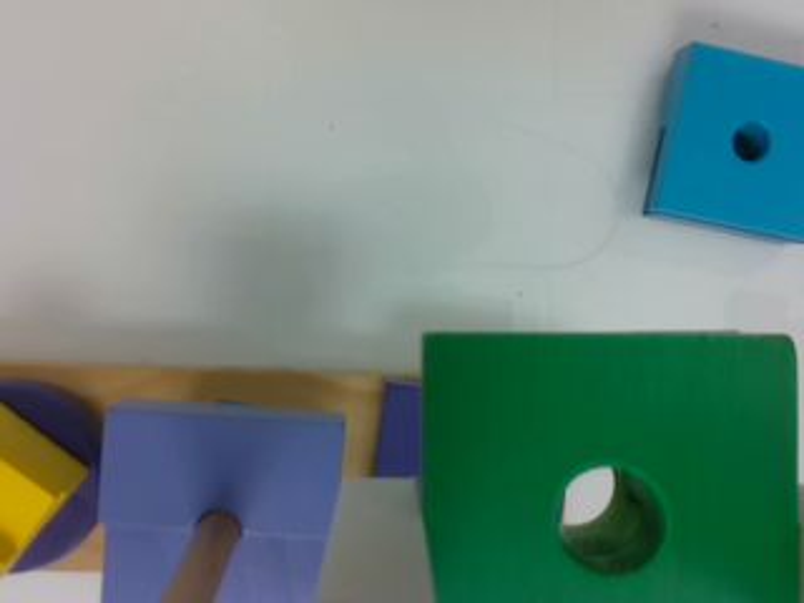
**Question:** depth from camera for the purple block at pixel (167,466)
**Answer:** ~0.253 metres

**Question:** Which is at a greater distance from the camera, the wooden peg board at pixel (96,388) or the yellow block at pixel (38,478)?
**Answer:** The wooden peg board

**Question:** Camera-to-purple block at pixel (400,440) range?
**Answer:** ~0.308 metres

